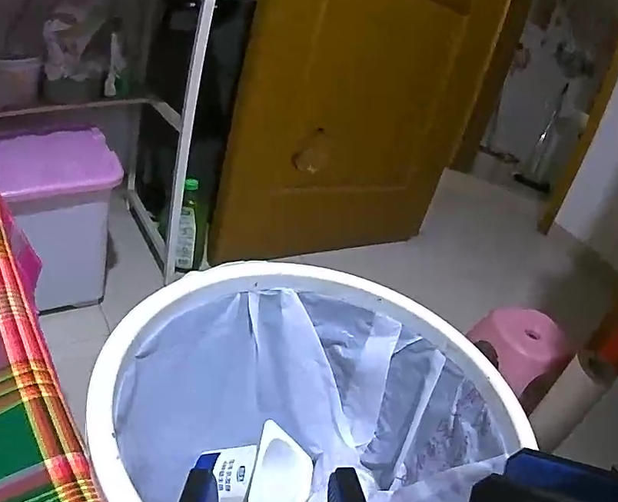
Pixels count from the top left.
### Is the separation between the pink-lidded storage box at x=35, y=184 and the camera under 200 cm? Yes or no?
yes

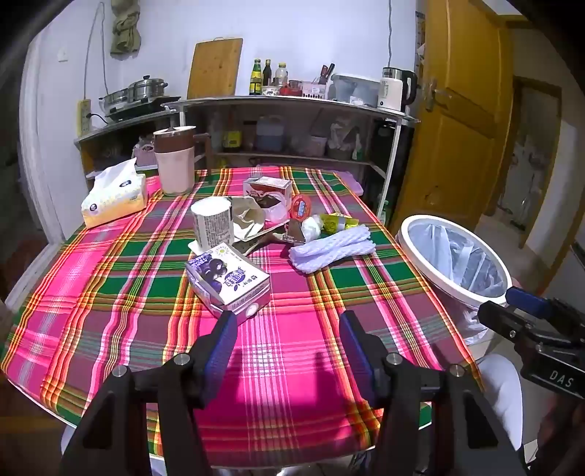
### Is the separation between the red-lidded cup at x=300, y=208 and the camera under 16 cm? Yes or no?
no

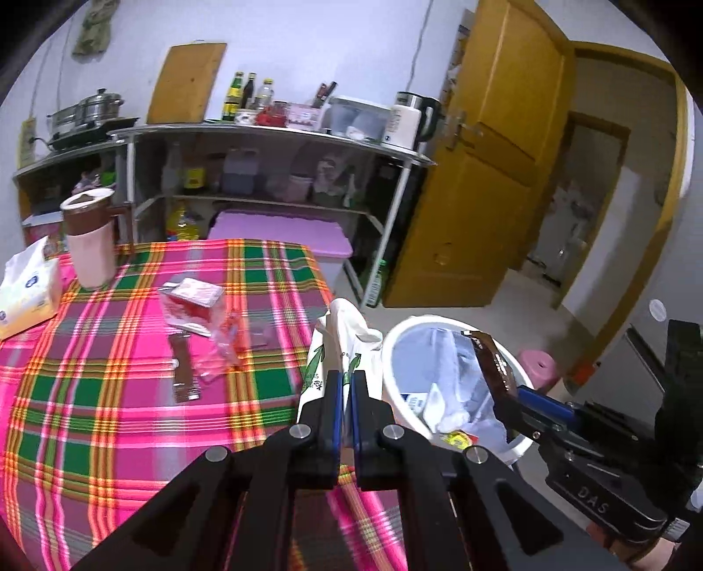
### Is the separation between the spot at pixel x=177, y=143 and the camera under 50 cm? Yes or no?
no

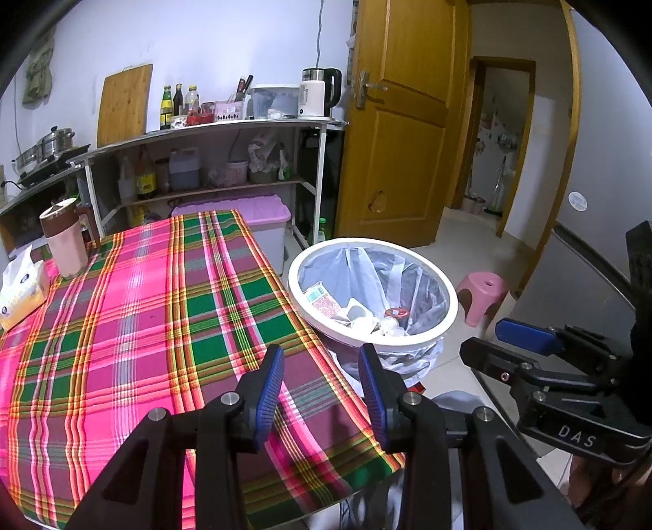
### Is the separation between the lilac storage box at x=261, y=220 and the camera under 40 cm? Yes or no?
no

